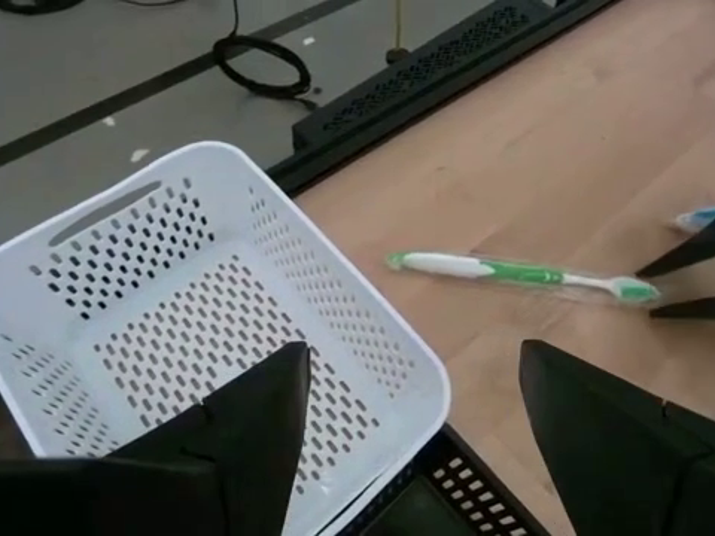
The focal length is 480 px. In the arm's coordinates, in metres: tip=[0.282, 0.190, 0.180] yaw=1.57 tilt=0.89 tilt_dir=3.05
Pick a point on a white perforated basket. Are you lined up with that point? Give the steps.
White perforated basket: pixel (209, 322)
Where the gripper would land if lowered vertically: (354, 474)
Error right in the picture: about -0.091 m
Error up in the picture: about 0.087 m
Picture right, in the arm's axes = (cos(yaw), sin(yaw)) = (cos(1.57), sin(1.57)) = (0.001, 1.000)
Picture up, in the arm's axes = (-sin(yaw), cos(yaw)) = (-1.000, 0.001)
Move = error right * picture right + error up * picture up = -0.091 * (0.001, 1.000) + 0.087 * (-1.000, 0.001) = (-0.087, -0.091) m
Target = tip + move = (0.282, 0.190) + (-0.087, -0.091) = (0.195, 0.099) m
Length of the move = sqrt((-0.087)^2 + (-0.091)^2) = 0.126 m
Lined up (within 0.02 m)? 0.126 >= 0.02, so no
